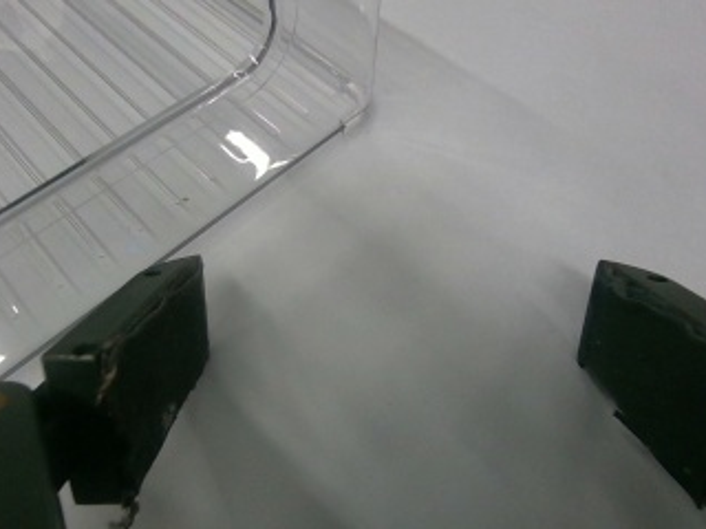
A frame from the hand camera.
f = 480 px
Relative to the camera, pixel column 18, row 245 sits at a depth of 14.2 cm.
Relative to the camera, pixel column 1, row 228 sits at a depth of 14.4 cm.
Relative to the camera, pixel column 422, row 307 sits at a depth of 13.5 cm.
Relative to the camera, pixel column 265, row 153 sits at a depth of 16.0 cm.
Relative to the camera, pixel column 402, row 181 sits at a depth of 15.5 cm.
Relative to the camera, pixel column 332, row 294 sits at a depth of 13.6 cm.
